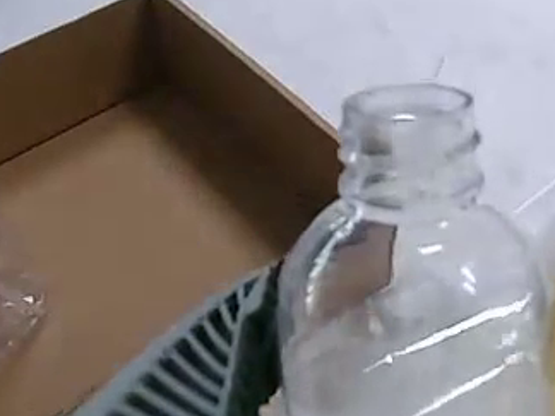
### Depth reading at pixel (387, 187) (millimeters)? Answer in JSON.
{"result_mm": 123}

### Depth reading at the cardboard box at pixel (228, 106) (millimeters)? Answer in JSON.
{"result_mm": 370}

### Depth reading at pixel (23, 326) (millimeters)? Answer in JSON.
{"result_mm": 329}

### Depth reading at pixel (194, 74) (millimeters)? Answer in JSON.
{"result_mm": 385}

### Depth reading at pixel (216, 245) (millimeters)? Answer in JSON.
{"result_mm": 345}

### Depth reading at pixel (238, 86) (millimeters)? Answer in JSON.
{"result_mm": 346}

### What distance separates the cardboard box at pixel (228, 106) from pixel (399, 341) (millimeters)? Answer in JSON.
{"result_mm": 262}

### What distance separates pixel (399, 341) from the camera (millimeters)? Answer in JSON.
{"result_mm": 120}

